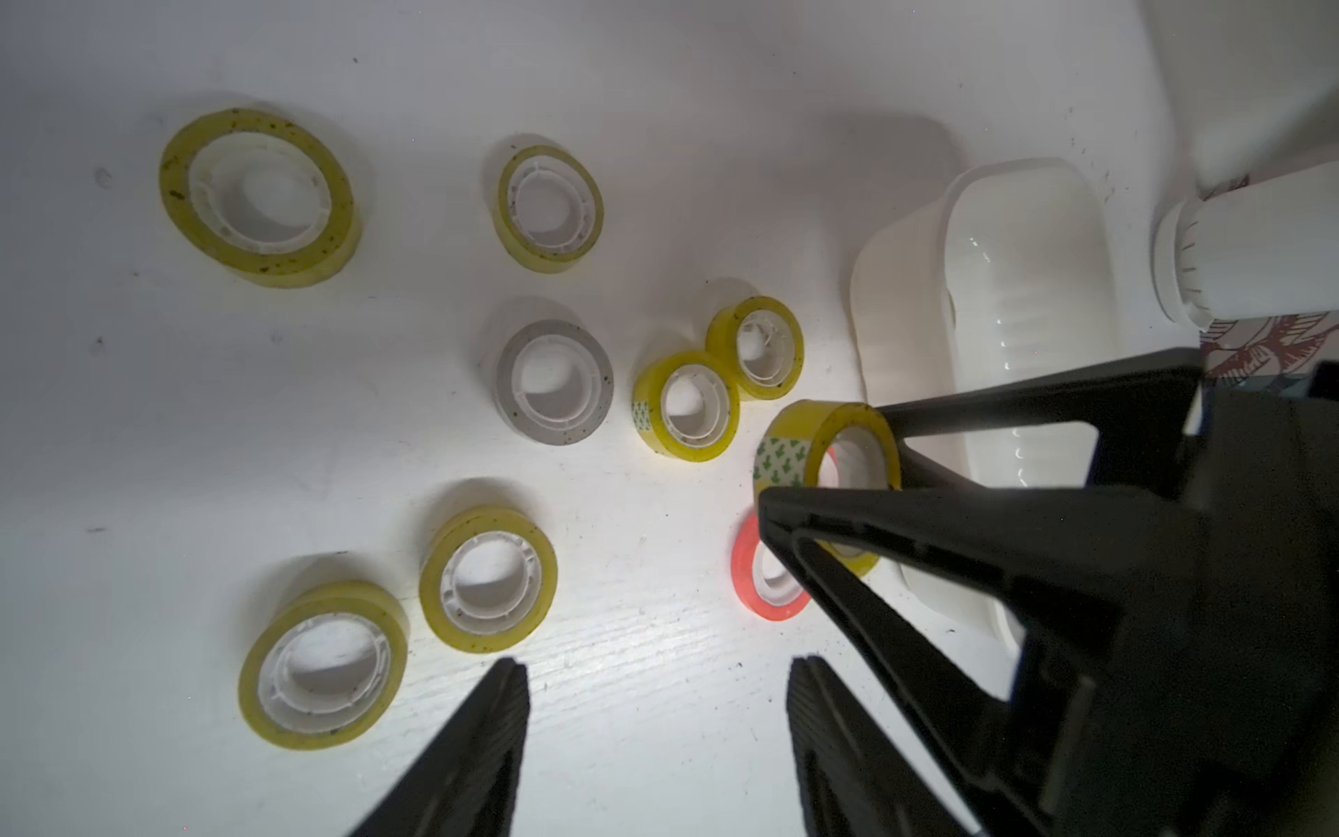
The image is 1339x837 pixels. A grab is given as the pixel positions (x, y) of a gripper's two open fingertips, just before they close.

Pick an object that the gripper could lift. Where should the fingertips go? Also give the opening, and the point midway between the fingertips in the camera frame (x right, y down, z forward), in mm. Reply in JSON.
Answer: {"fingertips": [[162, 266], [374, 164]], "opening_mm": 70, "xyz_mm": [-130, -63, 158]}

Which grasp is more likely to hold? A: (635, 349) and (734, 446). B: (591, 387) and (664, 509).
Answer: A

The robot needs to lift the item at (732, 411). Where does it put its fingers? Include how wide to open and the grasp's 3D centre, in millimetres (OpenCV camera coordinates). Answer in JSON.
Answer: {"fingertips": [[685, 317], [748, 432]], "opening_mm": 63, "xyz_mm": [27, -15, 232]}

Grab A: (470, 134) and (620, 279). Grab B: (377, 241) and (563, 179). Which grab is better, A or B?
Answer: A

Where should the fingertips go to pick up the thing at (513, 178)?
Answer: [[474, 165], [610, 262]]

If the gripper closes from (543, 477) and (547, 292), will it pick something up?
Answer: Yes

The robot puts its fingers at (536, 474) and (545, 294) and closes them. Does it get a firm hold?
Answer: Yes

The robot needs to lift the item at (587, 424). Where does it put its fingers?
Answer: [[524, 300], [577, 467]]

